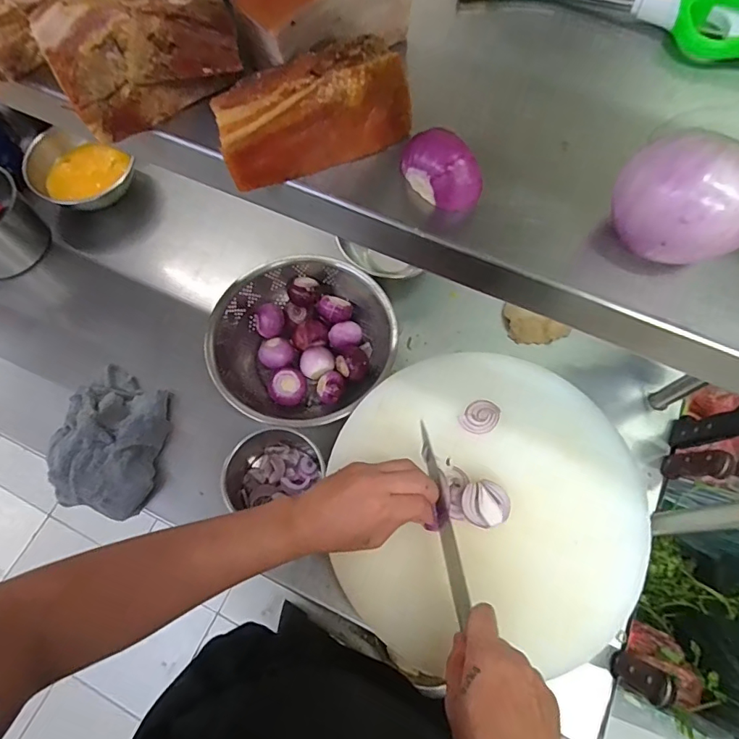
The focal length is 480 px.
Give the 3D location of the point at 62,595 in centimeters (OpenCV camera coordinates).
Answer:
(-23.2, 17.1, 36.6)

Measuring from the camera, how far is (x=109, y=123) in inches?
10.18

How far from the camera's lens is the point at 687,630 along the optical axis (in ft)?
3.079

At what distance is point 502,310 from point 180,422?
51.2 centimetres

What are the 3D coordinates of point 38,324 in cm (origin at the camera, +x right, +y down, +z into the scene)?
(-54.8, -7.5, 80.2)

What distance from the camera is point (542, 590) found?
50.6 centimetres

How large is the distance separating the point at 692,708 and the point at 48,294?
127.4cm

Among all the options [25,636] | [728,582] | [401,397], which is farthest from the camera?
[728,582]

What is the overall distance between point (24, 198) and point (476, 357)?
2.513 feet

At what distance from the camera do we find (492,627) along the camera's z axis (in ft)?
1.419

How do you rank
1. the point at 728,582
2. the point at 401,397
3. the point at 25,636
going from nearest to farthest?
1. the point at 25,636
2. the point at 401,397
3. the point at 728,582

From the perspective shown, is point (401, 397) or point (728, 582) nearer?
point (401, 397)

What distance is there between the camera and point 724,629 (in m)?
0.858

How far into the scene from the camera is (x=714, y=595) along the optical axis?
882mm

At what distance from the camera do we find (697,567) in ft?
3.471

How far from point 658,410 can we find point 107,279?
34.13 inches

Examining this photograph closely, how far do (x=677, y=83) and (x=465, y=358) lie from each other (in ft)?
1.186

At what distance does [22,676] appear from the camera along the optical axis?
0.332m

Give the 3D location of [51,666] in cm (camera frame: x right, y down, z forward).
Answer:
(-23.3, 21.8, 35.5)

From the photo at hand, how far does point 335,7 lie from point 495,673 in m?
0.473

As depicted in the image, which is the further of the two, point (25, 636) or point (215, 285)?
point (215, 285)

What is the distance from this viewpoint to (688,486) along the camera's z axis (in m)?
0.863

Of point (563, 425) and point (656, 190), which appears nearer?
point (656, 190)
